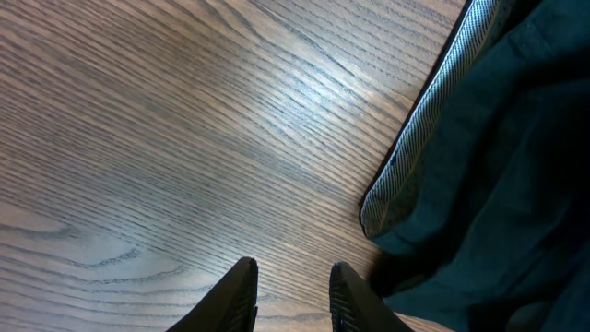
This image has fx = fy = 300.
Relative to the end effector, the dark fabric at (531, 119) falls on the right.
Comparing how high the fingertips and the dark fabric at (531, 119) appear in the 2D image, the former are lower.
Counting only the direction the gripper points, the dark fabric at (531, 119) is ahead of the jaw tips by 12.0 cm.
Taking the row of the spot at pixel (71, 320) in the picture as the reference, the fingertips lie above it.
